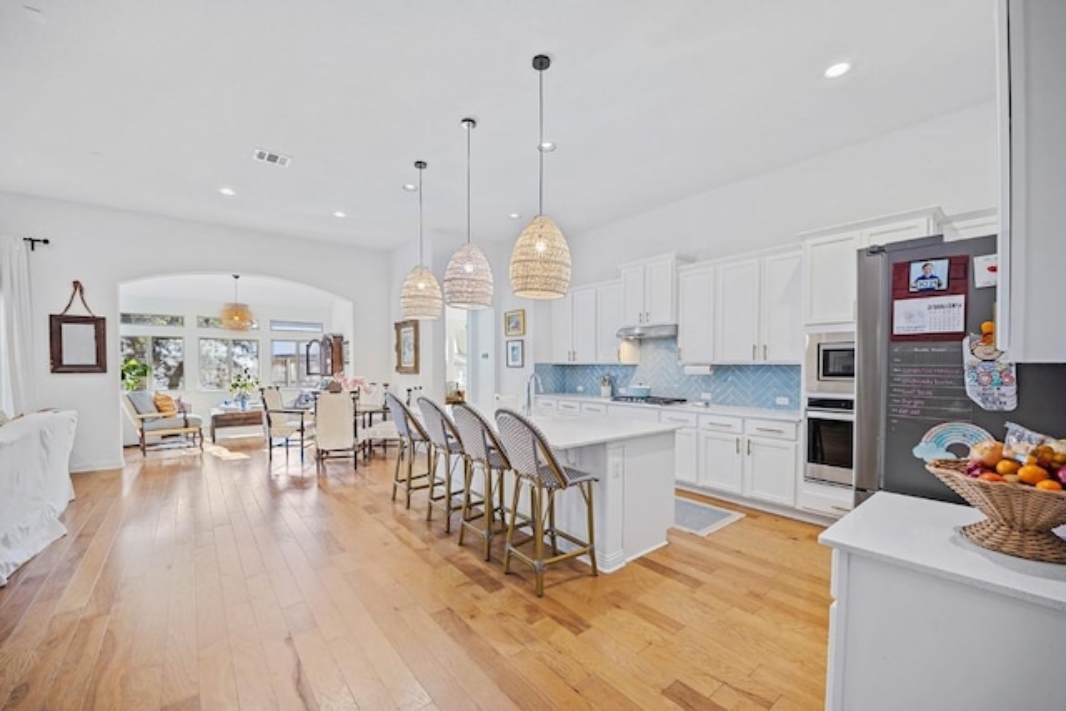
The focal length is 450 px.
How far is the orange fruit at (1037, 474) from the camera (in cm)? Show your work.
Edges: (1017, 476), (1049, 476)
Physical span ≈ 7.2 cm
Span in pixels = 1049 − 1017 = 32 px
Depth = focal length × physical span ÷ span in pixels = 450 × 7.2 ÷ 32 = 101.2 cm
